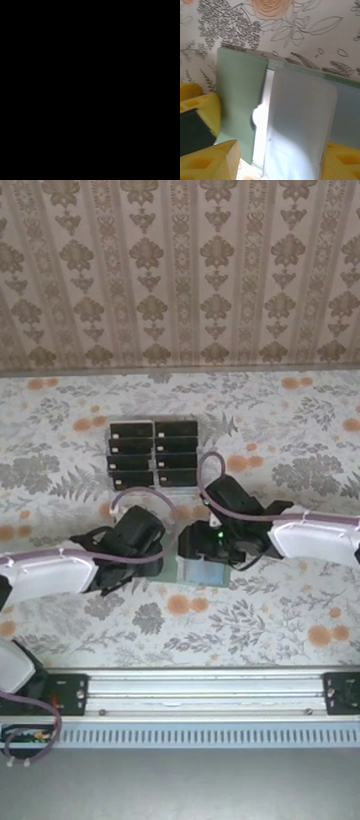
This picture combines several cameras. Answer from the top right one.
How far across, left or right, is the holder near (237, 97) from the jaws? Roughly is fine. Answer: Left by 4 centimetres
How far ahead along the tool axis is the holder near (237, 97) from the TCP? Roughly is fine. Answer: 5 centimetres
